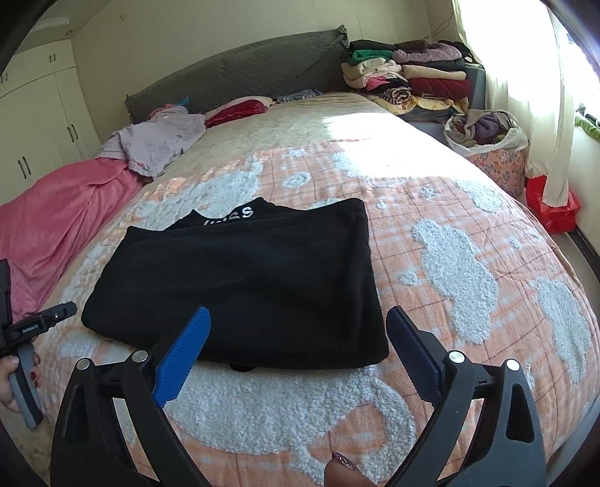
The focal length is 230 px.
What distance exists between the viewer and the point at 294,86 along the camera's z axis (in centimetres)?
156.3

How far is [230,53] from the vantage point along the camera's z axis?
141.3cm

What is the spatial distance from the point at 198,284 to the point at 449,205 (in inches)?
14.65

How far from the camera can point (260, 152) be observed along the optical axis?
607mm

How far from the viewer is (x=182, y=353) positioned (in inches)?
3.05

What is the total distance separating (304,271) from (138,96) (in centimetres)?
249.5

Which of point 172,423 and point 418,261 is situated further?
point 418,261

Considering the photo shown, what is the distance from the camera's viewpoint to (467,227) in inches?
9.99

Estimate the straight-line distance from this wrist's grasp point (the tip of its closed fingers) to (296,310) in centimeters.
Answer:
8.7

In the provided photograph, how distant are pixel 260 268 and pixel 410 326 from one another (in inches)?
7.92

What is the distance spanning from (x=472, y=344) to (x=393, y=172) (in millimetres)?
340

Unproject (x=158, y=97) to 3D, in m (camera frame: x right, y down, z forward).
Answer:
(-1.305, -1.390, 1.519)

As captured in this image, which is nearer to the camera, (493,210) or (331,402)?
(331,402)

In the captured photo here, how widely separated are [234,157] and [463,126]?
4.218ft

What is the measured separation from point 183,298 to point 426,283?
0.891ft

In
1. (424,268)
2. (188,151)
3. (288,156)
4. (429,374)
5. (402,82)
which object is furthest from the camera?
(402,82)

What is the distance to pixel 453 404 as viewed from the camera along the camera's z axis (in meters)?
0.042

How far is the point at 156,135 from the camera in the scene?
0.873 meters

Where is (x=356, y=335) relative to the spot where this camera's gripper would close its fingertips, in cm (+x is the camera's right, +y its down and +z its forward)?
(4.6, 3.6, 4.3)

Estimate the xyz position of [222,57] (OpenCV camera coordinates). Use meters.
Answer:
(-0.658, -1.632, 1.414)

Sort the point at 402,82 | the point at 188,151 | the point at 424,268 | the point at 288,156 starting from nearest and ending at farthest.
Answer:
the point at 424,268 → the point at 288,156 → the point at 188,151 → the point at 402,82

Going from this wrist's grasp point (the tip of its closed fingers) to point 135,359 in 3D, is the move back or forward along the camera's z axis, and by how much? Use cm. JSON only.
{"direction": "back", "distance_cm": 6.8}

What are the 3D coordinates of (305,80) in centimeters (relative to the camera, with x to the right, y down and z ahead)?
(6.3, -135.1, 153.3)

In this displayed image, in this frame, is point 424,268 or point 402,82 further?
point 402,82

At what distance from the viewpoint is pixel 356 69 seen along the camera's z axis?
1219mm

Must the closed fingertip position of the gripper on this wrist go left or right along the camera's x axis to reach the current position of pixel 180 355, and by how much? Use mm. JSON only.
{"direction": "left", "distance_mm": 48}

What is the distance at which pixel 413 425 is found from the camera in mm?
120
